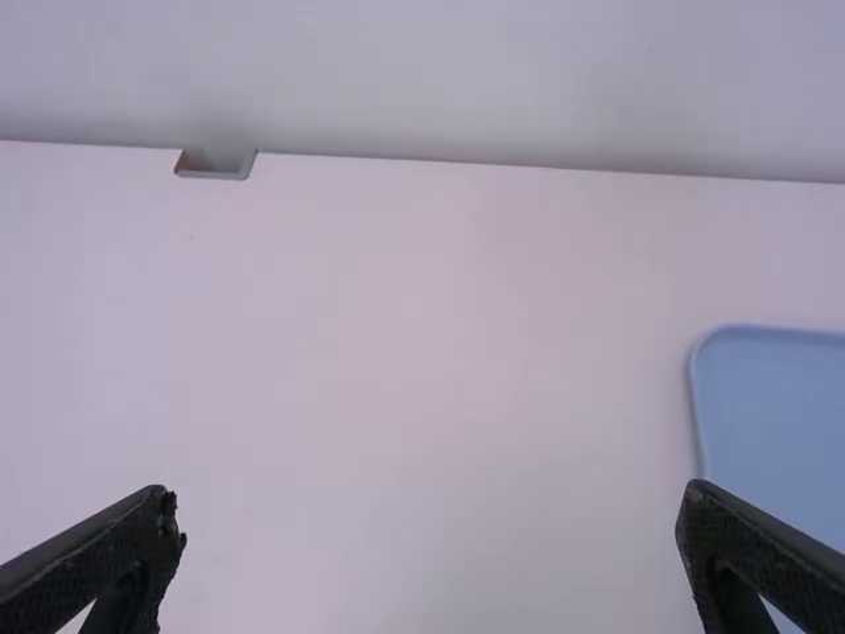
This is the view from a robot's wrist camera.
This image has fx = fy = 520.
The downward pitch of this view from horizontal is 60 deg.
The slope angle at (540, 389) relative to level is 0 deg.
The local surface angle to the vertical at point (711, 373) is 89 deg.
